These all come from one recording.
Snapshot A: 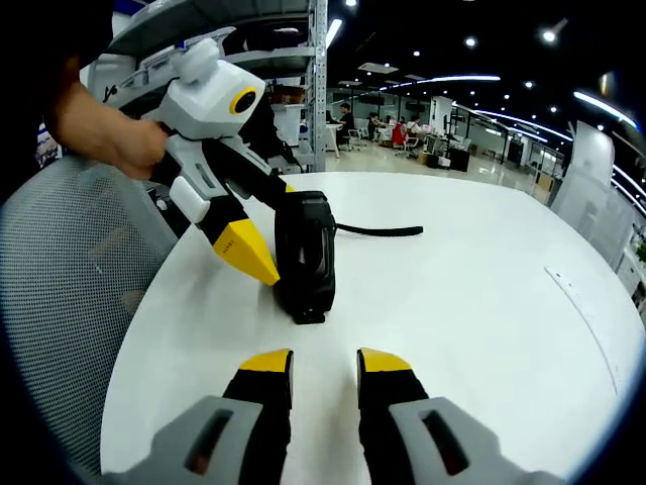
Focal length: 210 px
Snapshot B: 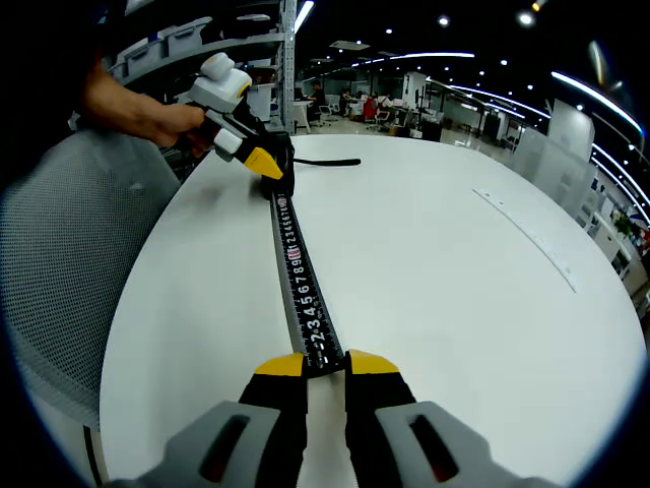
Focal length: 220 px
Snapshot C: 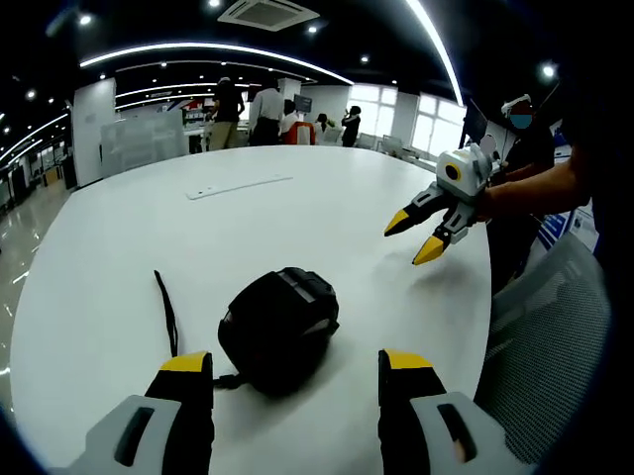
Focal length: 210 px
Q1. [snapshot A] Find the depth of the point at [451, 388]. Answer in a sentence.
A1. The point at [451, 388] sits about 11.2 cm away.

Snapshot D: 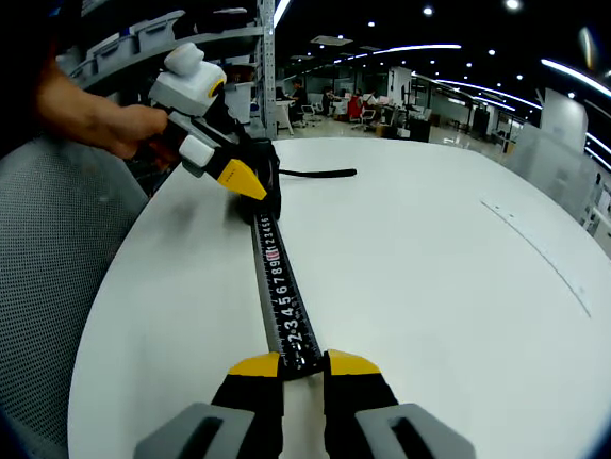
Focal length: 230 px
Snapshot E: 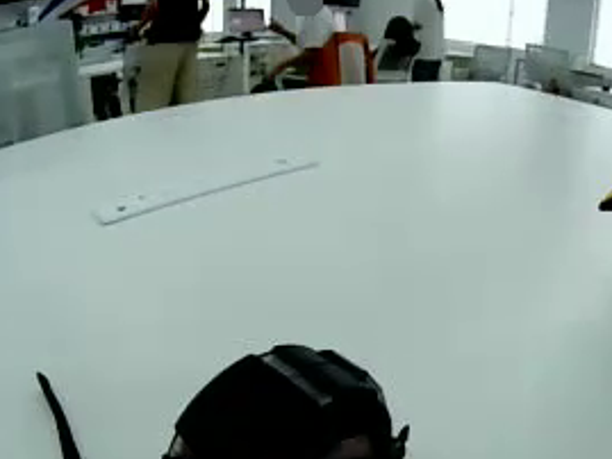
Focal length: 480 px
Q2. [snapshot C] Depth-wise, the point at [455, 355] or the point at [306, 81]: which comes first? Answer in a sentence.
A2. The point at [455, 355] is closest.

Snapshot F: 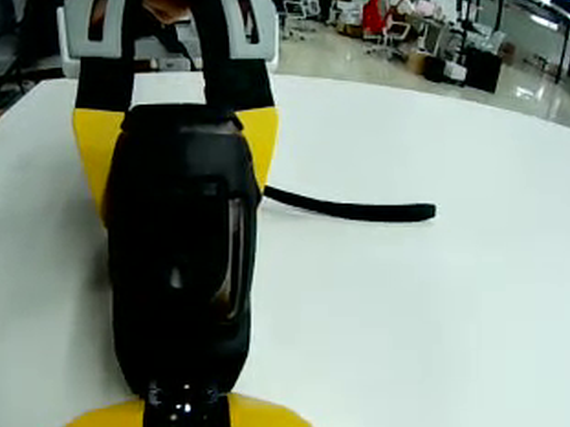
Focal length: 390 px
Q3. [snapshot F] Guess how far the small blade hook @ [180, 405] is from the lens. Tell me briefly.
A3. 10.6 cm from the camera.

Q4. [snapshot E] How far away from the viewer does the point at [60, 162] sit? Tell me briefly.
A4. About 71.1 cm from the camera.

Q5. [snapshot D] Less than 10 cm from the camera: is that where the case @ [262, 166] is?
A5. no

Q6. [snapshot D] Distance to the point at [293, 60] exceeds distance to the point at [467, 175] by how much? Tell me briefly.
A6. Estimated 454.1 cm.

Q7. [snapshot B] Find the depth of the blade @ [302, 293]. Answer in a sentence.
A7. It's roughly 15.7 cm from the lens.

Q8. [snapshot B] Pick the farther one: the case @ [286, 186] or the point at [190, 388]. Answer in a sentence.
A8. The case @ [286, 186] is deeper.

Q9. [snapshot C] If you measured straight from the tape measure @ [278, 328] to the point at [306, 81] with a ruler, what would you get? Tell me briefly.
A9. ~774.5 cm

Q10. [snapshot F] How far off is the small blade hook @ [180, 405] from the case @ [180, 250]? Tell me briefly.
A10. Straight line: 5.0 cm.

